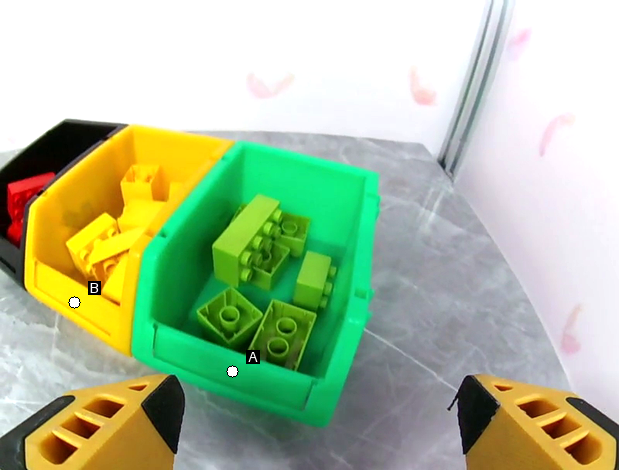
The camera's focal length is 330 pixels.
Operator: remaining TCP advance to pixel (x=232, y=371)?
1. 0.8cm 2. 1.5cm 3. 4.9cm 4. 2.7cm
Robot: 3. 4.9cm
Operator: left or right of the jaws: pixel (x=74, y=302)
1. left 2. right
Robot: 1. left
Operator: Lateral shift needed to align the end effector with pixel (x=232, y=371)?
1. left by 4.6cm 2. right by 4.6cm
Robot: 1. left by 4.6cm
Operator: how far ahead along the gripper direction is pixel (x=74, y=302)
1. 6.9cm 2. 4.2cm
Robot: 1. 6.9cm
